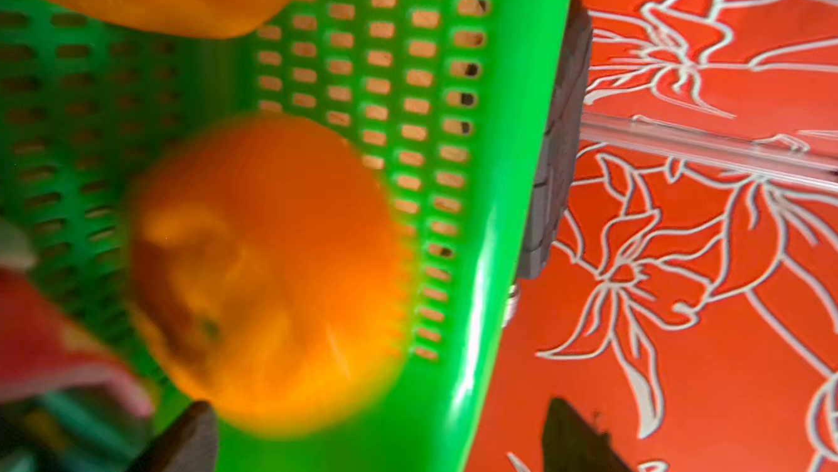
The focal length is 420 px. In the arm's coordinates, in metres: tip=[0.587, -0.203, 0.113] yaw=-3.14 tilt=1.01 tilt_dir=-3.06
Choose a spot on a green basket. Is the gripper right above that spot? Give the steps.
Green basket: pixel (33, 101)
Spot straight below the gripper: (154, 296)
Gap right in the picture ≈ -0.017 m
Gap up in the picture ≈ 0.062 m
Picture right, in the arm's axes = (cos(yaw), sin(yaw)) = (cos(-3.14), sin(-3.14)) = (-1.000, -0.002)
Picture up, in the arm's axes = (-sin(yaw), cos(yaw)) = (0.002, -1.000)
Move = gap right × picture right + gap up × picture up = -0.017 × (-1.000, -0.002) + 0.062 × (0.002, -1.000) = (0.017, -0.062) m
Target = tip + move = (0.587, -0.203) + (0.017, -0.062) = (0.604, -0.265) m
Distance to move = √(0.017² + (-0.062)²) = 0.064 m
Lined up (within 0.02 m)? 0.064 ≥ 0.02, so no
